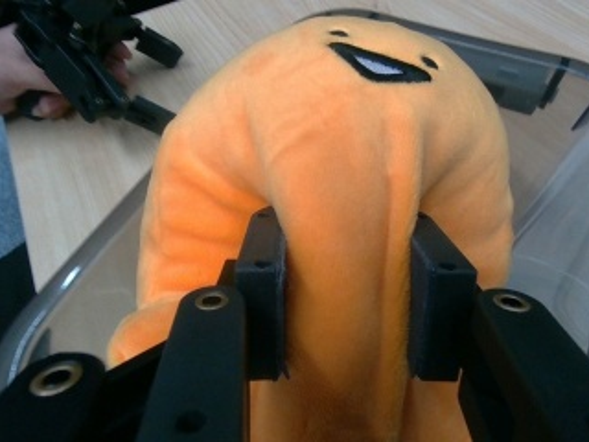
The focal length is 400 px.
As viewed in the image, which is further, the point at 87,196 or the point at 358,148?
the point at 87,196

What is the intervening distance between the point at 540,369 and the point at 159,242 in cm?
8.9

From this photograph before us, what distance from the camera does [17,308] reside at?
0.309 m

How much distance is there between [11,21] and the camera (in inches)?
12.84

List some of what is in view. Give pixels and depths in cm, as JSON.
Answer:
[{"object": "orange plush toy", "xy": [350, 139], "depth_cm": 8.2}]

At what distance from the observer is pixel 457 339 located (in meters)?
0.077

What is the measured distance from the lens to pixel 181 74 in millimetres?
394

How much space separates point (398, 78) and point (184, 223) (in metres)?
0.063

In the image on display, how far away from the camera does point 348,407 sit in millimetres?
91

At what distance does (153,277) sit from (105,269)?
0.042 metres

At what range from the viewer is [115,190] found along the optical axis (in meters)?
0.317

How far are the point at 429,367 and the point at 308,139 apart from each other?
0.052m

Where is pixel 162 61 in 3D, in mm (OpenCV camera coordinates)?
(-128, -156, 390)

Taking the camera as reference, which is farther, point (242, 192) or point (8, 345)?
point (8, 345)

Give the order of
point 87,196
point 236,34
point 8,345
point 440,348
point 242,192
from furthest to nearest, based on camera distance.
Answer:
point 236,34 > point 87,196 > point 8,345 > point 242,192 > point 440,348

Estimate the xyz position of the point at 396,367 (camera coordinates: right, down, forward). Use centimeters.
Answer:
(2.3, 3.3, 8.9)

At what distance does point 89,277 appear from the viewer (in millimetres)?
135

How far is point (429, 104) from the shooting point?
0.296 feet
